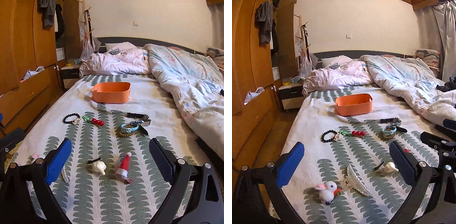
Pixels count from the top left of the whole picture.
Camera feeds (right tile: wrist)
What's the straight distance from the spot at 286,108 over to the white fluffy bunny clip near 328,188 (mm)?

1626 mm

Give the depth of the white fluffy bunny clip near 328,188 relative to the camera. Use mm.

198 mm

The spot at 399,74 vs the spot at 286,108, which is nearer the lens?

The spot at 399,74

is the spot at 412,69 closer than 500 mm to the camera

Nope

what is distance of the spot at 419,102 to the camera
Use mm.

507 mm

Say the depth of the spot at 377,27. Use mm.

1419 mm

Distance from camera to the spot at 330,175 minus distance to the spot at 333,196: what is it (mm)?

71 mm

